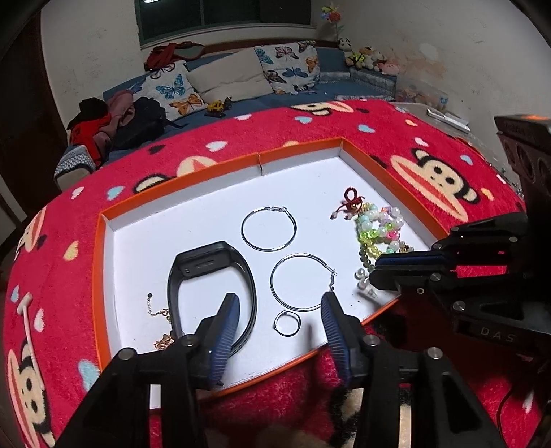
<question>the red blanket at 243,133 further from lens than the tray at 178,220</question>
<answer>Yes</answer>
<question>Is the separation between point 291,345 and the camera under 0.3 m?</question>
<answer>Yes</answer>
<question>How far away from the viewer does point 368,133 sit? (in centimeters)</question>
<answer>About 34.2 cm.</answer>
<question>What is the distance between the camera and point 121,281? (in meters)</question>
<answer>0.164 m from the camera.</answer>
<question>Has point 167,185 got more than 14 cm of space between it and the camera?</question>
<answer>Yes</answer>
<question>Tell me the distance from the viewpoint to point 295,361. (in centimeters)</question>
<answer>Roughly 10.3 cm.</answer>
